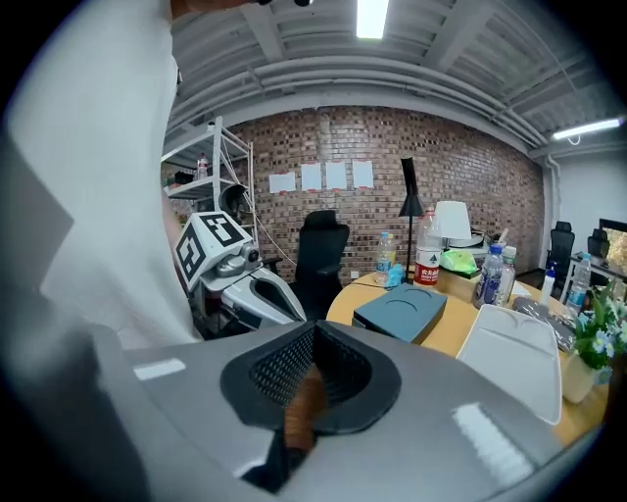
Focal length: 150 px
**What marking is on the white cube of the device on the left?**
It has black and white square marker patterns on its faces.

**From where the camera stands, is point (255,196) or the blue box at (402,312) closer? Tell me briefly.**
The closer one is the blue box at (402,312).

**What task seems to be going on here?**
Collecting manipulation data with a hand-held gripper

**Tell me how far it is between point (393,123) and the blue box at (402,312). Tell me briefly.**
approx 1.83 m

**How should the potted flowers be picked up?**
Hold the pot gently, keeping it upright

